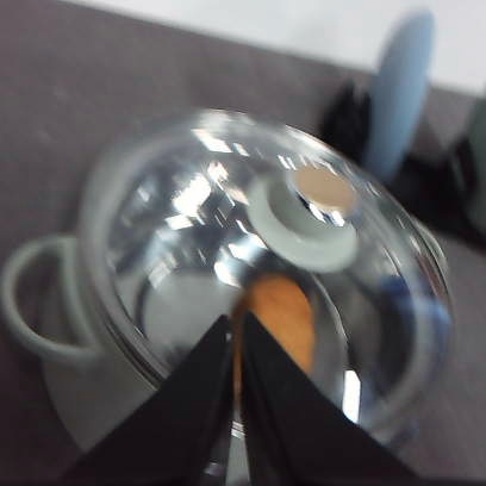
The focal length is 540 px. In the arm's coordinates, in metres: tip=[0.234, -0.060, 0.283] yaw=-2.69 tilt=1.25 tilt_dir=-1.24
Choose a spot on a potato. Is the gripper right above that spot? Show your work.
Potato: pixel (279, 316)
Spot straight below the gripper: below the image
Gap right in the image: about 0.082 m
Gap up in the image: about 0.139 m
Image right, in the arm's axes = (cos(yaw), sin(yaw)) = (cos(-2.69), sin(-2.69)) = (-0.900, -0.436)
Image up, in the arm's axes = (-sin(yaw), cos(yaw)) = (0.436, -0.900)
Move = gap right * image right + gap up * image up = 0.082 * (-0.900, -0.436) + 0.139 * (0.436, -0.900) = (-0.013, -0.161) m
New position = tip + move = (0.234, -0.060) + (-0.013, -0.161) = (0.221, -0.221) m
Distance to move = sqrt((-0.013)^2 + (-0.161)^2) = 0.162 m
Lined up (within 0.02 m)? 0.162 >= 0.02, so no
